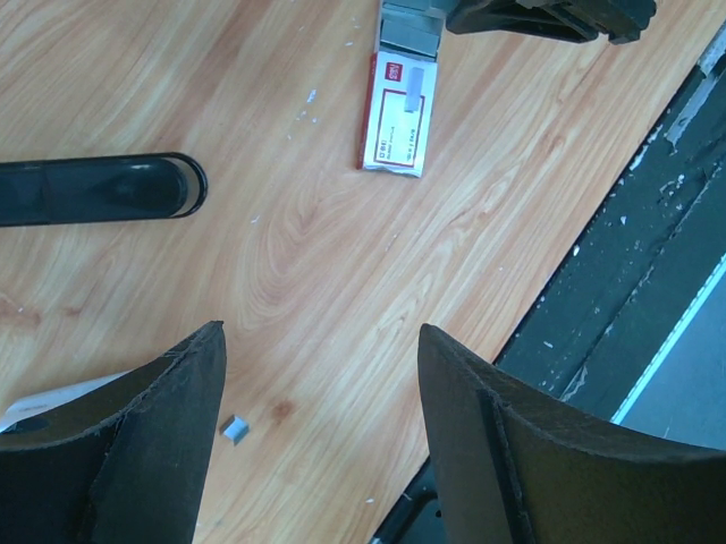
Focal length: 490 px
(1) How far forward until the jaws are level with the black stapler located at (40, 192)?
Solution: About 0.086 metres
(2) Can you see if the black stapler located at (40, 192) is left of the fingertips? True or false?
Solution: True
